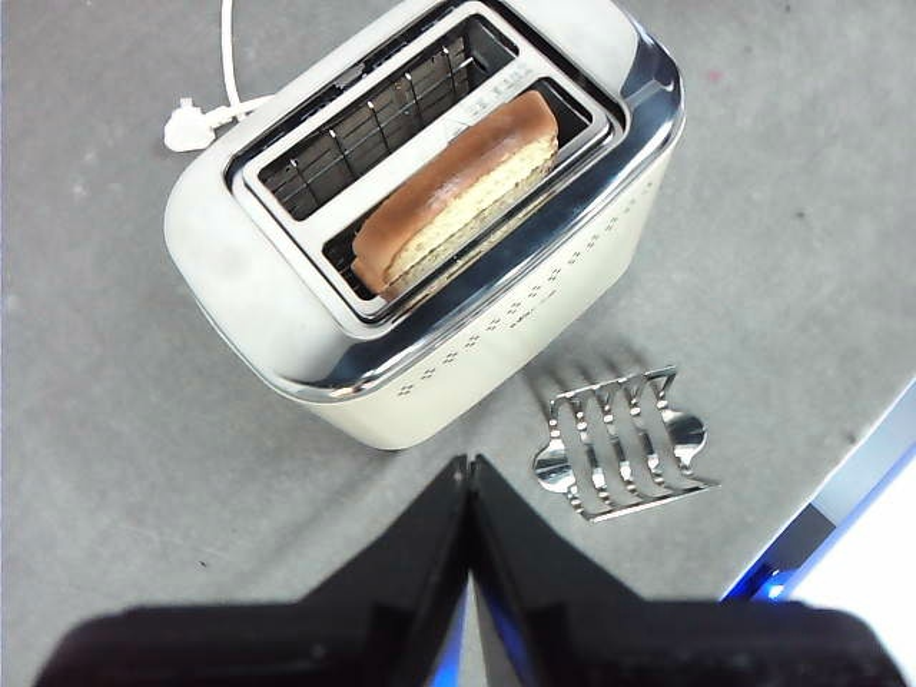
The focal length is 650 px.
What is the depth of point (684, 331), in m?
0.458
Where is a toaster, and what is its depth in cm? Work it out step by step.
Position in the image: (265, 213)
Edge pixels: (241, 356), (646, 33)
Size in pixels = √((646 - 241)² + (356 - 33)²) = 518 px
Physical size ≈ 24.4 cm
Distance from the camera = focal length × physical size / size in pixels = 650 × 24.4 / 518 = 30.6 cm
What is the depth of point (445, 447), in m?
0.448
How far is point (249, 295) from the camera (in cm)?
29.3
